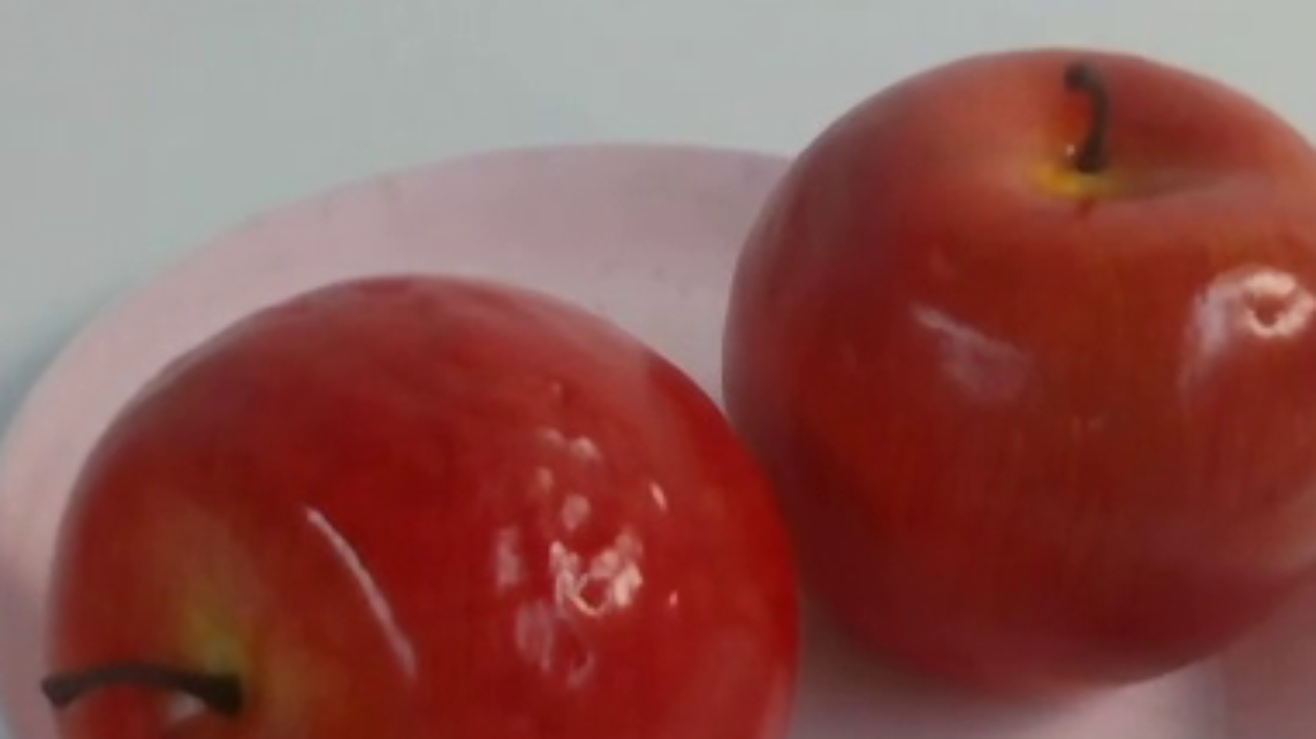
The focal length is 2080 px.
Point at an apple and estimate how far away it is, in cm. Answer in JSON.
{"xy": [1065, 340], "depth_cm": 23.3}
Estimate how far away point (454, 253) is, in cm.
34.3
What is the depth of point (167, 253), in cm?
35.9
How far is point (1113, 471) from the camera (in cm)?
23.4
